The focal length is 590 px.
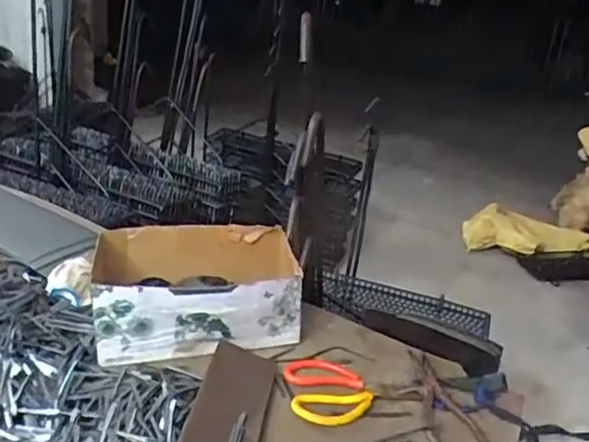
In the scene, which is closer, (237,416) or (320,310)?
(237,416)

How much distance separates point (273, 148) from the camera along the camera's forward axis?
2512mm

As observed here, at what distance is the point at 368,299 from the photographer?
1180 mm

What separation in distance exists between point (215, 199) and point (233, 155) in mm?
997

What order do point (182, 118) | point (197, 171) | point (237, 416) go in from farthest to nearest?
1. point (182, 118)
2. point (197, 171)
3. point (237, 416)

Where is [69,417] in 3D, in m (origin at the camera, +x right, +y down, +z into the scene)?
(-0.251, 0.220, 0.659)

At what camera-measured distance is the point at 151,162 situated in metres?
1.740

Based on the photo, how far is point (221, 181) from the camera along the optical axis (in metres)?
1.649

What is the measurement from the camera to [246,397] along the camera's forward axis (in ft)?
2.388

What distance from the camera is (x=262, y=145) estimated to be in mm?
2555

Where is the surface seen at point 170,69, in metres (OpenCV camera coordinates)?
(-0.408, -0.500, 1.947)

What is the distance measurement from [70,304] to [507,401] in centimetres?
62.9

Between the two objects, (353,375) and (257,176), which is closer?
(353,375)

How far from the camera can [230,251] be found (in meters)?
0.954

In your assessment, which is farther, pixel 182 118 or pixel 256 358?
pixel 182 118

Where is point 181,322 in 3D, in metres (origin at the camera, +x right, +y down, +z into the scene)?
(-0.151, 0.136, 0.785)

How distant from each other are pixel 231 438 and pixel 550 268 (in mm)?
1747

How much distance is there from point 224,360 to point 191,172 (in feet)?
3.118

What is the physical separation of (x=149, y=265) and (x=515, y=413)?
574mm

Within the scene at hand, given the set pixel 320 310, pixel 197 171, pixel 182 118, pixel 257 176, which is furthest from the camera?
pixel 257 176

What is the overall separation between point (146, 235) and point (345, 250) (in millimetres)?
1468

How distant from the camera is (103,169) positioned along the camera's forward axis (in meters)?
1.543

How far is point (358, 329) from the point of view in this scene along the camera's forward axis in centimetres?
89.6
